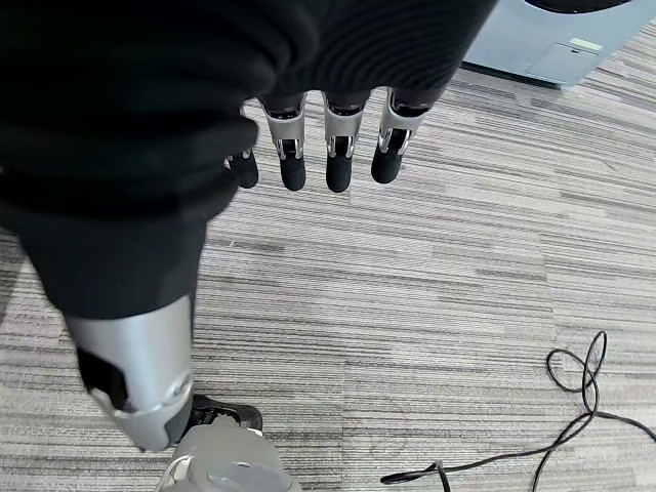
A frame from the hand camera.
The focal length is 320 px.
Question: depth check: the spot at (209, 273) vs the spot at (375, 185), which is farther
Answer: The spot at (375, 185)

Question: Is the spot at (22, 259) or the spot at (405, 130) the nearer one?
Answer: The spot at (405, 130)

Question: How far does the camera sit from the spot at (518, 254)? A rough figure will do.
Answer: Approximately 71 centimetres

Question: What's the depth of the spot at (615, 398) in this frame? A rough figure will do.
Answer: Approximately 65 centimetres

